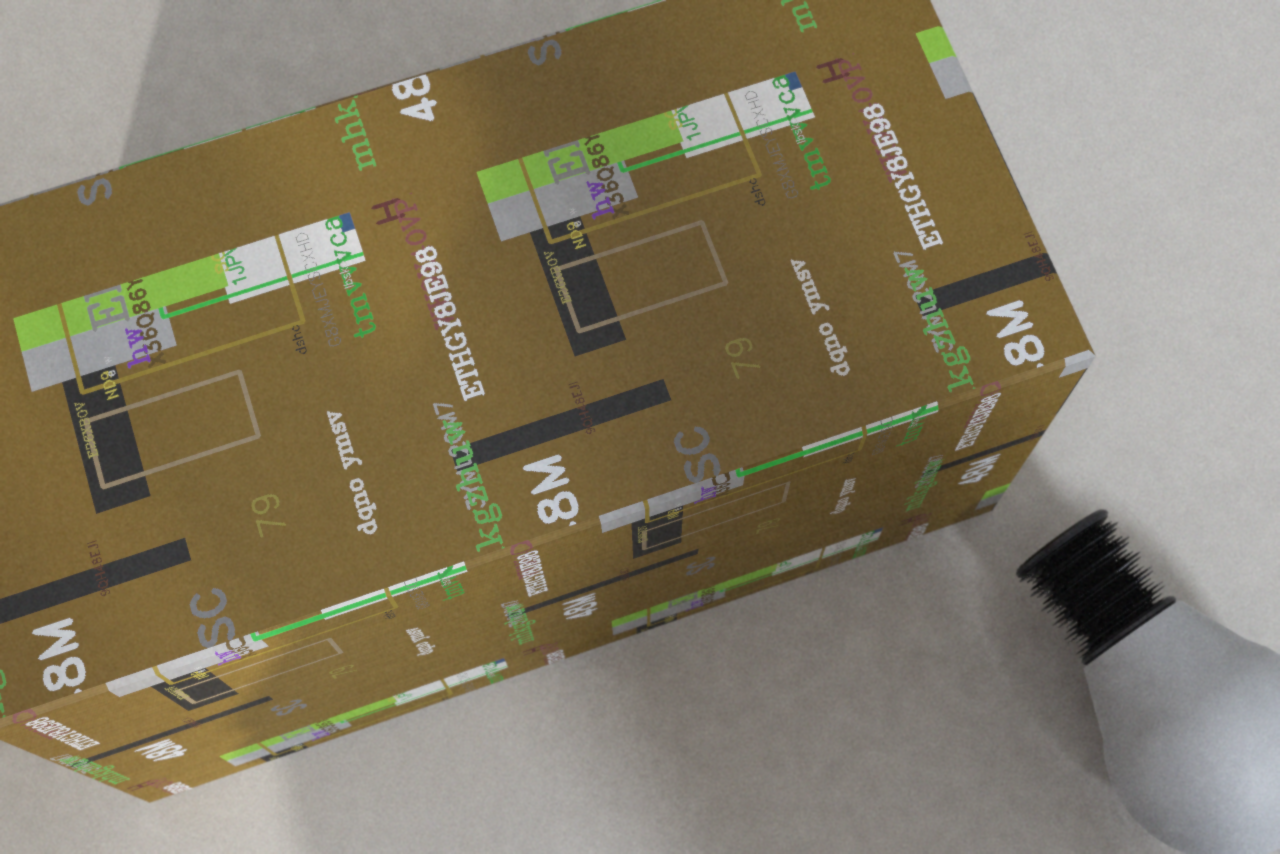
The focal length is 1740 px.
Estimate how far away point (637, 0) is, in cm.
30.6
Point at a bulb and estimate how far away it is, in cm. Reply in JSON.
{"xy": [1169, 697], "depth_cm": 23.9}
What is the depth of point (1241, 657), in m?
0.240
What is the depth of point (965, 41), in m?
0.303
